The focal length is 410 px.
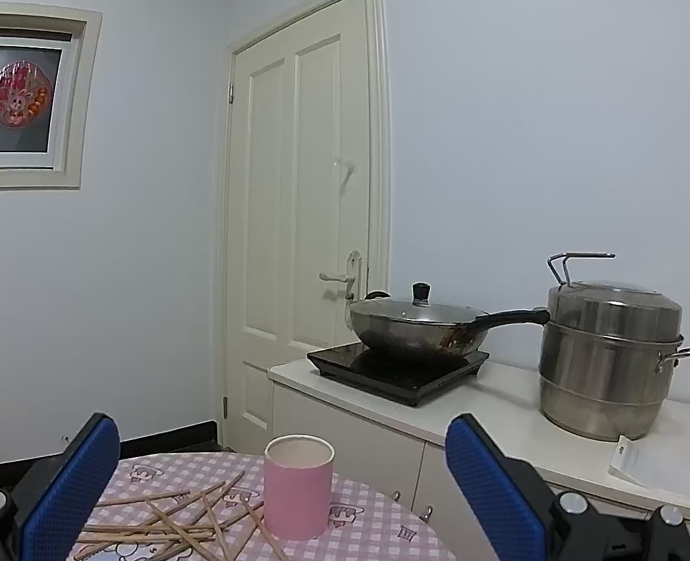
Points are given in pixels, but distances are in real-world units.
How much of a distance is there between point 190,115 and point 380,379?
160.7 cm

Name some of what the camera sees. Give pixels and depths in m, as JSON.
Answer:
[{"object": "pink cup", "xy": [297, 487], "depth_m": 0.399}]

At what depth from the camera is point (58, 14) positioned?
1.165 meters

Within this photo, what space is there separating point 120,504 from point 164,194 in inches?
60.50

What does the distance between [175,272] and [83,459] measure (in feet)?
5.983

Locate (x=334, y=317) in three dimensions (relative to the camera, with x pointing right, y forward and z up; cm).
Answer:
(-3.7, 140.5, -12.8)

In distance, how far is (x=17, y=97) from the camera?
1.188 metres

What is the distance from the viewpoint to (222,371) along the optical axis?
1899 millimetres

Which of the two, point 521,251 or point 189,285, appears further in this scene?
point 189,285

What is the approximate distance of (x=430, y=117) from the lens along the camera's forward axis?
111.9cm

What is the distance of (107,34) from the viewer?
1.374 metres

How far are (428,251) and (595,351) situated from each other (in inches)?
25.64

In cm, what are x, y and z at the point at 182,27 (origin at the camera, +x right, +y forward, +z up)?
(-75.5, 164.5, 129.5)

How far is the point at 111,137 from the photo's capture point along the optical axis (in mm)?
1474

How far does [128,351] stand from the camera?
1608mm

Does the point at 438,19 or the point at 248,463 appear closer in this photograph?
the point at 248,463

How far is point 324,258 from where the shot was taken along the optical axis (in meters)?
1.430

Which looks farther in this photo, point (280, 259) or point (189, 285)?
point (189, 285)
